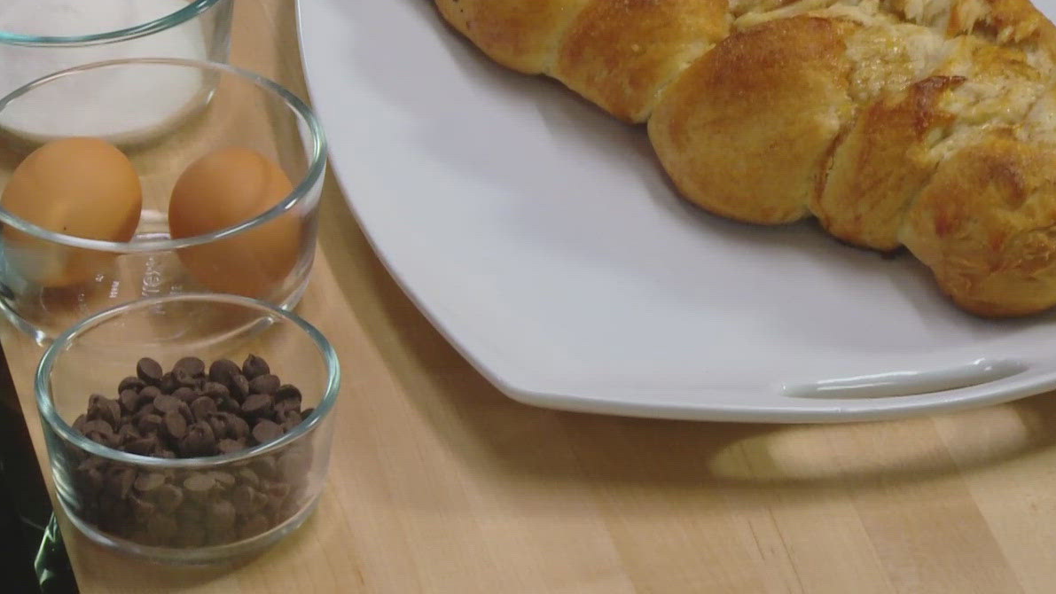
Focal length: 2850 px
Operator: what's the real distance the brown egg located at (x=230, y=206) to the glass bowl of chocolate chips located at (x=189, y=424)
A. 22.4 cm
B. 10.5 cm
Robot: B. 10.5 cm
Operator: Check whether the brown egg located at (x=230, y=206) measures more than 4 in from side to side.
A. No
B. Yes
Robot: A. No
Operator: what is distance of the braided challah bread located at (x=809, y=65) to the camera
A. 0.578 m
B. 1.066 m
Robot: B. 1.066 m
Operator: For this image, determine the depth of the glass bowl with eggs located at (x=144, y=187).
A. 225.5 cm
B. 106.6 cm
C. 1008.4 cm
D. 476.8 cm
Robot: B. 106.6 cm
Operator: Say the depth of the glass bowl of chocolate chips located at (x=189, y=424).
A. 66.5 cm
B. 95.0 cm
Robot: B. 95.0 cm
